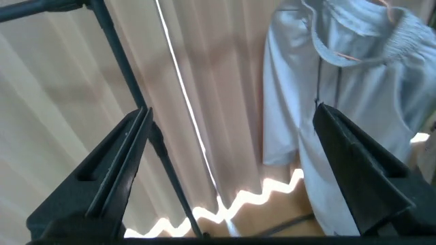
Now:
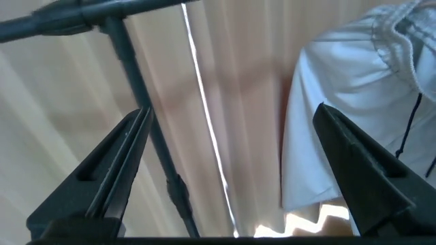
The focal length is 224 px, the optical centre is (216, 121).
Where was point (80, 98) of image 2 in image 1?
[71, 71]
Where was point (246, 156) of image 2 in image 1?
[220, 124]
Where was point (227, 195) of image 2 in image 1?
[206, 161]
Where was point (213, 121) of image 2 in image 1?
[187, 91]
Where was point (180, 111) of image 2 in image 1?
[158, 82]
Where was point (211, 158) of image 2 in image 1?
[189, 126]
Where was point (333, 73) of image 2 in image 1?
[278, 41]
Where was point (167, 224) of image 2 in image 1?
[154, 190]
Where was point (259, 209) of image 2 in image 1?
[237, 175]
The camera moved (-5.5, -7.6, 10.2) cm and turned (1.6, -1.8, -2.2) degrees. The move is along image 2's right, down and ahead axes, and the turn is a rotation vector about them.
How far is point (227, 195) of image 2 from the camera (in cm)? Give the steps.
In image 1: (206, 161)
Lens distortion: small
With the camera's turn undone = (206, 161) rotated by (-1.6, 1.8, 2.2) degrees = (211, 167)
Shift in y = 167 − 195 = -28 px
Pixels from centre = 167 − 121 = 46 px
Depth = (focal length × move down − pixels from centre × move ahead) ÷ shift = (224 × (-7.6) − 46 × 10.2) ÷ (-28) = (-1702.4 − 469.2) ÷ (-28) = -2171.6 ÷ (-28) = 77.6 cm
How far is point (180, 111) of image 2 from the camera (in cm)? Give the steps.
In image 1: (158, 82)
Lens distortion: small
With the camera's turn undone = (158, 82) rotated by (-1.6, 1.8, 2.2) degrees = (167, 87)
Shift in y = 87 − 111 = -24 px
Pixels from centre = 87 − 121 = -34 px
Depth = (focal length × move down − pixels from centre × move ahead) ÷ shift = (224 × (-7.6) − (-34) × 10.2) ÷ (-24) = (-1702.4 − (-346.8)) ÷ (-24) = -1355.6 ÷ (-24) = 56.5 cm
